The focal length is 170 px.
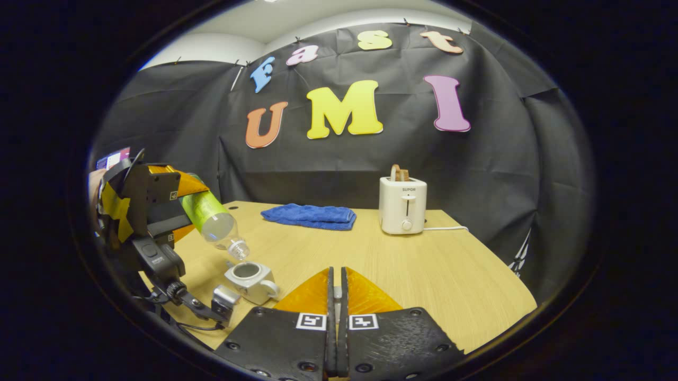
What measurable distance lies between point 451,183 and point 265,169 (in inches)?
35.36

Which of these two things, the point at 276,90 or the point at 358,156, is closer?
the point at 358,156

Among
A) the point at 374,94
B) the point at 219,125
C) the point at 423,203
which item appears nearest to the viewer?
the point at 423,203

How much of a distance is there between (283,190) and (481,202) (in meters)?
0.934

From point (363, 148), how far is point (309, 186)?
313 mm

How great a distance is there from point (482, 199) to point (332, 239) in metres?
0.620

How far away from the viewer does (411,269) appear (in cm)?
27.8

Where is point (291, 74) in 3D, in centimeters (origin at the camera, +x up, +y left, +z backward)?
(83.2, 30.0, -73.1)

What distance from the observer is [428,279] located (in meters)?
0.236

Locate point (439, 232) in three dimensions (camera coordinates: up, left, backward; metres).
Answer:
(-0.129, -0.299, -0.435)

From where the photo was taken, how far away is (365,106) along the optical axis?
0.622 meters

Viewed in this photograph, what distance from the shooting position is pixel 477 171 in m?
0.498

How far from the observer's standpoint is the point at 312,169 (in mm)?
752

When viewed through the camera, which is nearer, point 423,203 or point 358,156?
point 423,203

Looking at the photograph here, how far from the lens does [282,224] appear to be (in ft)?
1.829

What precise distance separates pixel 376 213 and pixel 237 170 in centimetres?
89.9

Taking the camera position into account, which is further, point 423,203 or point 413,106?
point 413,106

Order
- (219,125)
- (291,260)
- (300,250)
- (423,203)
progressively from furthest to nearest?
1. (219,125)
2. (423,203)
3. (300,250)
4. (291,260)

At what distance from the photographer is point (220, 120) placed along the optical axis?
3.031 ft

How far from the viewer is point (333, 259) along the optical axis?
342mm

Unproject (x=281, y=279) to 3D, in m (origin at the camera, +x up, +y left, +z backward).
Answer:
(-0.177, 0.110, -0.262)

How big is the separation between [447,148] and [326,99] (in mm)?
594

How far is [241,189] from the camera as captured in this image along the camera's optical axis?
3.095 ft
